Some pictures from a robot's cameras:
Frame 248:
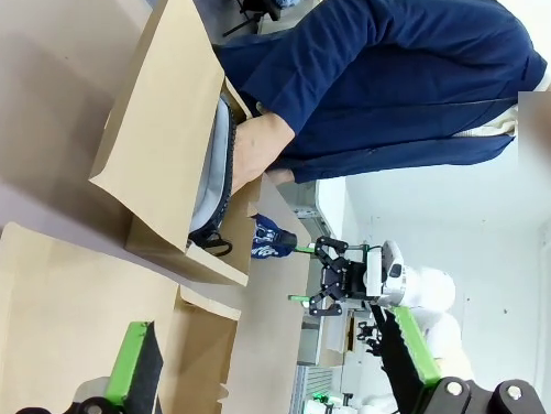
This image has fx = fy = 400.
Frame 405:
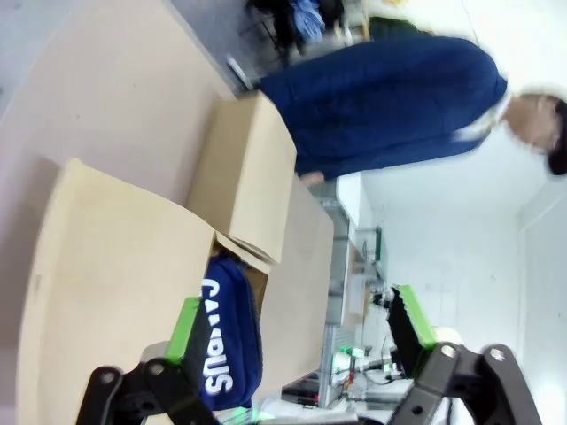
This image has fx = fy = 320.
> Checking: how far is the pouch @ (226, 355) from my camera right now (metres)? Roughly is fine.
0.4 m.
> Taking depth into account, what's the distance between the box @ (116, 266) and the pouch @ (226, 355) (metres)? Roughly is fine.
0.2 m.
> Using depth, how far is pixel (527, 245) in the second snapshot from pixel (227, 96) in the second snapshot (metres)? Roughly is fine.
3.3 m.
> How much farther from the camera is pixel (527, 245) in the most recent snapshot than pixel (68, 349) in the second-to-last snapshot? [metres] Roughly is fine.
2.3 m.
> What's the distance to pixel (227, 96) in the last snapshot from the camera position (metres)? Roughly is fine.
0.5 m.
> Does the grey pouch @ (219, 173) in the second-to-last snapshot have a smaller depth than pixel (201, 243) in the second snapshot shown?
No.
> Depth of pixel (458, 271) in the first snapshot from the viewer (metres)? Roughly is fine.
3.1 m.
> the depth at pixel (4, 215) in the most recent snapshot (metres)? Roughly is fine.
0.2 m.
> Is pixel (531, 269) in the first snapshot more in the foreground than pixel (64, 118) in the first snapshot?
No.
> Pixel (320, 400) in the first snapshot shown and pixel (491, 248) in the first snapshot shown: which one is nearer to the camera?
Pixel (320, 400) in the first snapshot shown.
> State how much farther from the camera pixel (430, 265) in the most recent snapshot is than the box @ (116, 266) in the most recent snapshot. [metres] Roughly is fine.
2.8 m.
